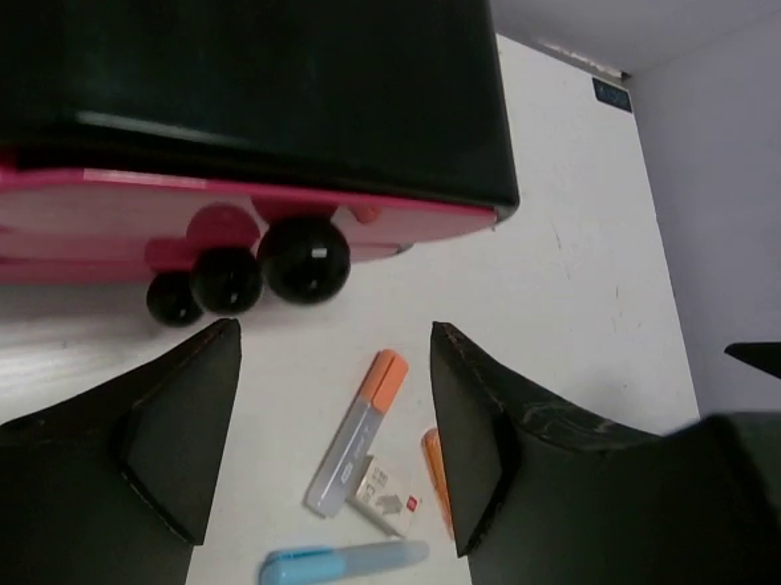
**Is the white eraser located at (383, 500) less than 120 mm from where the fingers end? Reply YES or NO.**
NO

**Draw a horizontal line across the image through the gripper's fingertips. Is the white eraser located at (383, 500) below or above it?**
below

